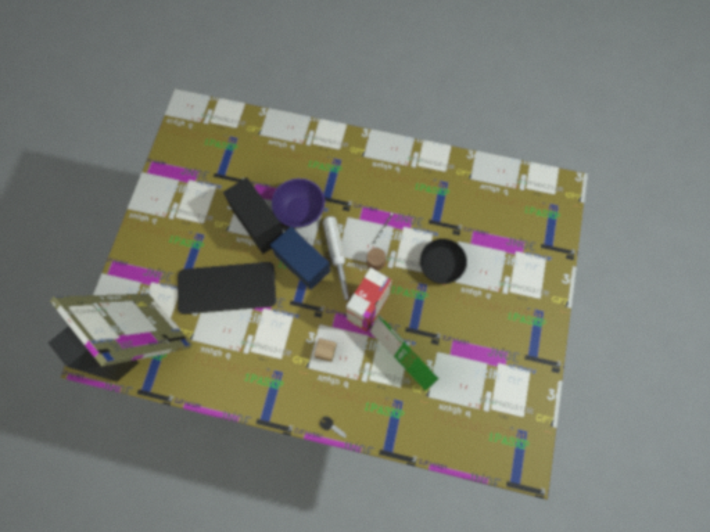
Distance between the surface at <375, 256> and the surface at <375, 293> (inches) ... 4
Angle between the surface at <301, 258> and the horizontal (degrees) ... 0
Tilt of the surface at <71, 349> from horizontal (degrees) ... 1
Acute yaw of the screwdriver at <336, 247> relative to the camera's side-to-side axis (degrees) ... 78
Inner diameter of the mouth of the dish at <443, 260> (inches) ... 3
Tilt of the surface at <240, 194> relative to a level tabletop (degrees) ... 0
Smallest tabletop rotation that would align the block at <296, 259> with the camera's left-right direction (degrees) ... 45
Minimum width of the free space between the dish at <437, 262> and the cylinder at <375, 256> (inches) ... 2
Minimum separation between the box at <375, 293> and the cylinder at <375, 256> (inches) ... 1
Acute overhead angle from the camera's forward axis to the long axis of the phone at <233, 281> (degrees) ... 85
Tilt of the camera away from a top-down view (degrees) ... 18
